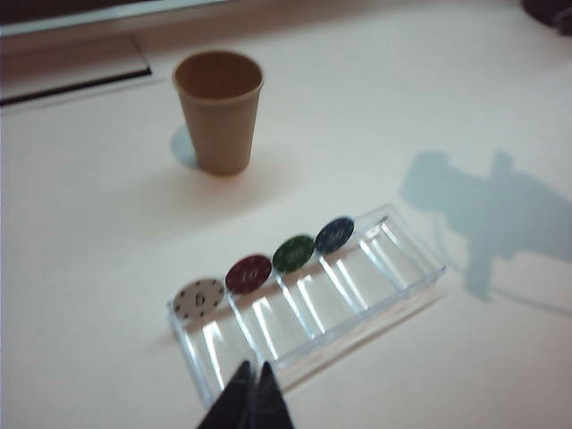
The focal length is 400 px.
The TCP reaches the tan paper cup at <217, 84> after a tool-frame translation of 64 millimeters left, 3 millimeters up and 322 millimeters forward.
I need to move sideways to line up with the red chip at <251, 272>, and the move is 24 millimeters left.
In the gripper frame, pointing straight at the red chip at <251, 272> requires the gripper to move down.
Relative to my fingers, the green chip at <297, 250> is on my right.
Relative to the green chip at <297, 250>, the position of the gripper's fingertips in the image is lower.
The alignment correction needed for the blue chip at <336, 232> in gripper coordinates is 42 millimeters right and 95 millimeters down.
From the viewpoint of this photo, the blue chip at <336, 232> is 334 millimeters away.
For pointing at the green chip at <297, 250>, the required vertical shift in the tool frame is down.
